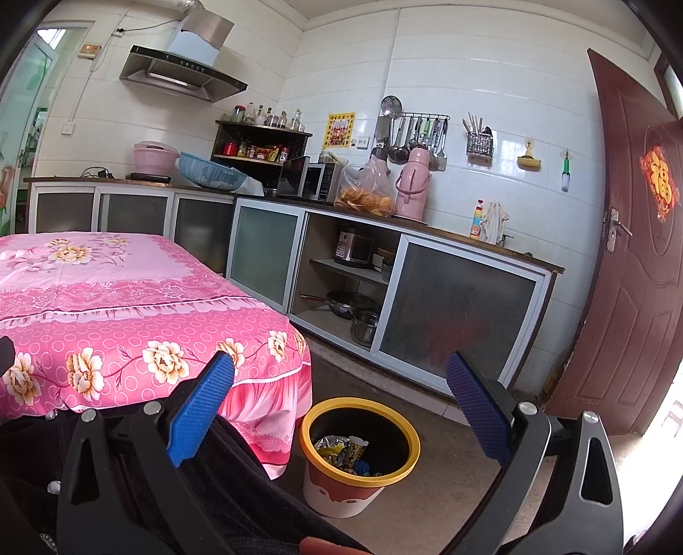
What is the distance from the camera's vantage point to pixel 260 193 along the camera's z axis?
6.719ft

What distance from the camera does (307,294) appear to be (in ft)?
4.88

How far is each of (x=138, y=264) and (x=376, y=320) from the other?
108.8 centimetres

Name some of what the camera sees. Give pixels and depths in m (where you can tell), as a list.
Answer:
- dark red door [636, 256]
- yellow-rimmed trash bin [360, 456]: 0.593 m

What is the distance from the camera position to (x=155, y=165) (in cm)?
124.8

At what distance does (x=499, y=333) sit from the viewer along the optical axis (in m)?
0.85

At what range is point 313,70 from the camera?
6.226 feet

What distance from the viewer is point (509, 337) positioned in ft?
2.70

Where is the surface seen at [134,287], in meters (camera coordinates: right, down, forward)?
(-0.348, 0.017, 0.339)

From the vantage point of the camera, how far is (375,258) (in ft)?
4.86

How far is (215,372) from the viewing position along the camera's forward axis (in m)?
0.09

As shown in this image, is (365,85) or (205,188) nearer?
(205,188)

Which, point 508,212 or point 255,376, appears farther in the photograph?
point 508,212

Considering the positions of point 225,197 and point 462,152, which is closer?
point 462,152

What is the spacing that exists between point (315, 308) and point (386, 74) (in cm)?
180.2

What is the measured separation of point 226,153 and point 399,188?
4.931 feet

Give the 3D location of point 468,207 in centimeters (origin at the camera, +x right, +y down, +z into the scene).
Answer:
(74.0, -41.0, 136.5)

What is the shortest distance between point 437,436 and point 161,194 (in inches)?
70.45
